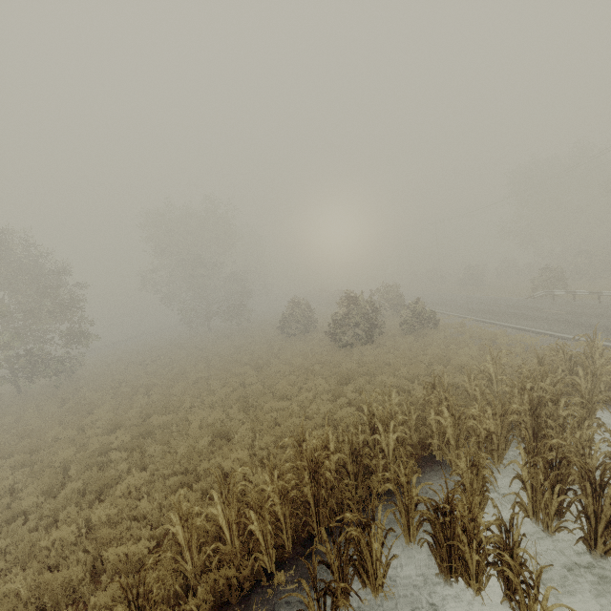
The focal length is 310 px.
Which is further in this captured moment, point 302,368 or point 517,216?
point 517,216

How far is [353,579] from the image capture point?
4.73m

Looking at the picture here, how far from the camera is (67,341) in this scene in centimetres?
2319

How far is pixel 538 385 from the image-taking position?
7.78m

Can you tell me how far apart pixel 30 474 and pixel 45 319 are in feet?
48.1

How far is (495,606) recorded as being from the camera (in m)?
4.61

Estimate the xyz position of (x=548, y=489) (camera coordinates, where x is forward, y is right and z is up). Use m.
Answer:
(5.16, 4.10, -3.10)

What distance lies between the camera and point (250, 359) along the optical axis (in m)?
21.4

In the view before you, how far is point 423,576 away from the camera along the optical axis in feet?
16.9

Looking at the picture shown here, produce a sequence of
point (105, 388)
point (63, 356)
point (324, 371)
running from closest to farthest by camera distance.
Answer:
point (324, 371) < point (105, 388) < point (63, 356)

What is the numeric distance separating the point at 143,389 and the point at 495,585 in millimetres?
18185

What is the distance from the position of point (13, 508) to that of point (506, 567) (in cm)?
1130

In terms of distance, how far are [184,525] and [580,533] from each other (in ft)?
23.6

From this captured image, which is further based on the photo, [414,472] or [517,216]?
[517,216]

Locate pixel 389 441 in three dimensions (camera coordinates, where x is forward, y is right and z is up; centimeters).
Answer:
(702, 192, -312)

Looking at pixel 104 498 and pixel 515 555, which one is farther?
pixel 104 498

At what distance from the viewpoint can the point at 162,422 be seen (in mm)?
12609

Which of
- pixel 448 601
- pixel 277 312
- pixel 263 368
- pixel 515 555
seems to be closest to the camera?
pixel 515 555

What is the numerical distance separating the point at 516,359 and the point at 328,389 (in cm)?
796
